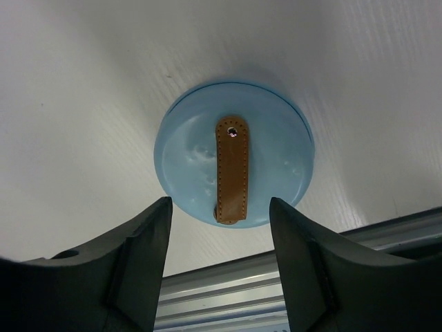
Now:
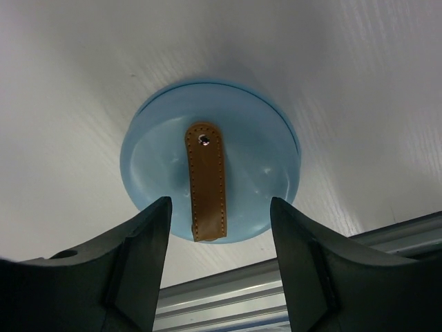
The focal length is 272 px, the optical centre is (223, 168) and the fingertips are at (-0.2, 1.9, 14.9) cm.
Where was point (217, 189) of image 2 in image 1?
[241, 175]
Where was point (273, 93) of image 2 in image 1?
[290, 92]
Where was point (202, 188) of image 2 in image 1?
[227, 175]
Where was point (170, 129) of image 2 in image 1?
[201, 123]
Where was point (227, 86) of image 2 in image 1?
[250, 85]
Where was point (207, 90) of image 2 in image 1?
[235, 89]
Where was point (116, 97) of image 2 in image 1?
[152, 95]
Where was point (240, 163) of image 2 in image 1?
[263, 154]
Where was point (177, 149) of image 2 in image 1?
[207, 140]
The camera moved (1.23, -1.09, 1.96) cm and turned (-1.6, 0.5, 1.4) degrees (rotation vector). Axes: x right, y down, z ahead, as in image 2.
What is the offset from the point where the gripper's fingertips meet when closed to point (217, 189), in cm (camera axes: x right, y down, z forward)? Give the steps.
In image 1: (241, 175)
Lens distortion: small
Corrected for the turn = (241, 175) rotated by (1.6, -0.5, -1.4) degrees = (239, 167)
Shift in x = 239 - 217 = 22 px
Pixels from centre = 239 - 223 = 16 px
Depth = (focal length * move right - pixels from centre * move ahead) / shift = (272 * 1.23 - 16 * 1.96) / 22 = (334.56 - 31.36) / 22 = 303.2 / 22 = 13.8 cm
Right of the camera = (x - centre x) * depth / focal length = (217 - 223) * 13.8 / 272 = -0.3 cm
Down from the camera = (y - centre y) * depth / focal length = (189 - 168) * 13.8 / 272 = 1.1 cm
From the fingertips = (right, down, depth) - fingertips = (-0.3, 1.1, 13.8) - (-0.2, 1.9, 14.9) = (-0.1, -0.8, -1.1) cm
Would the fingertips close on that exact spot? maybe
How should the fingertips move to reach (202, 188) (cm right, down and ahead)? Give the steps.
In image 1: (227, 175)
Lens distortion: small
Corrected for the turn = (227, 175) rotated by (1.6, -0.5, -1.4) degrees = (225, 167)
Shift in x = 225 - 202 = 23 px
Pixels from centre = 225 - 223 = 2 px
Depth = (focal length * move right - pixels from centre * move ahead) / shift = (272 * 1.23 - 2 * 1.96) / 23 = (334.56 - 3.92) / 23 = 330.64 / 23 = 14.4 cm
Right of the camera = (x - centre x) * depth / focal length = (202 - 223) * 14.4 / 272 = -1.1 cm
Down from the camera = (y - centre y) * depth / focal length = (188 - 168) * 14.4 / 272 = 1.1 cm
From the fingertips = (right, down, depth) - fingertips = (-1.1, 1.1, 14.4) - (-0.2, 1.9, 14.9) = (-0.9, -0.8, -0.5) cm
Would the fingertips close on that exact spot? yes
